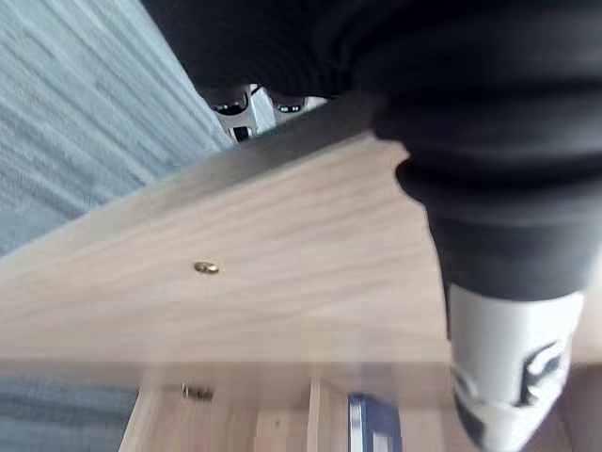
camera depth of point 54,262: 4.8 inches
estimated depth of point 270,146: 3.4 inches
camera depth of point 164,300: 5.7 inches
